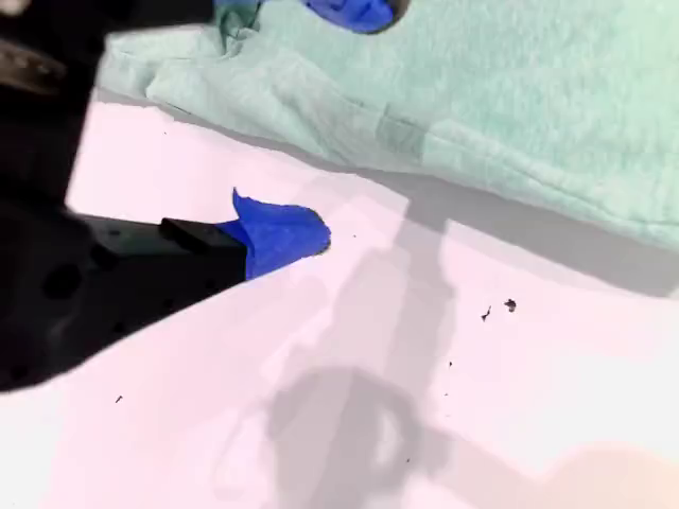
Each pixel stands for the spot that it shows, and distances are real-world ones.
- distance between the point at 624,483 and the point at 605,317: 1.7 inches.
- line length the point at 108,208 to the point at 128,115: 2.1 inches.
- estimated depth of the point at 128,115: 8.9 inches.
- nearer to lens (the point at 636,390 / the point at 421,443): The point at 636,390.
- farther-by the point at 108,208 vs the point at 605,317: 4.1 inches.
